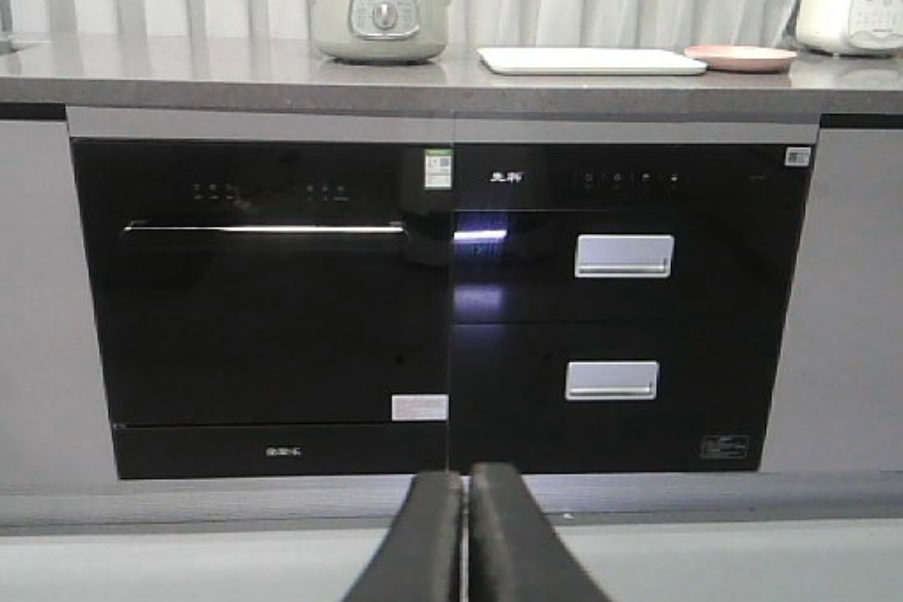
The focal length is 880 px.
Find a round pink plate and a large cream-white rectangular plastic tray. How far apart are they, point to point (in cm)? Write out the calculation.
Round pink plate: pixel (740, 57), depth ~ 153.7 cm
Large cream-white rectangular plastic tray: pixel (589, 61), depth ~ 156.4 cm
Difference in the image plane ~ 25.7 cm
Depth difference = 156.4 - 153.7 = 2.7 cm
Straight-line distance = sqrt(difference in the image plane**2 + depth difference**2) = sqrt(25.7**2 + 2.7**2) = 25.8 cm
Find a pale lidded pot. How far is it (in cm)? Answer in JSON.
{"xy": [376, 16], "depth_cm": 146.9}
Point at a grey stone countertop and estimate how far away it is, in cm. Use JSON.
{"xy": [180, 86], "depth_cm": 131.6}
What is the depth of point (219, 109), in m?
1.328
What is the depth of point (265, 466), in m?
1.595
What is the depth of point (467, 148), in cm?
138.0
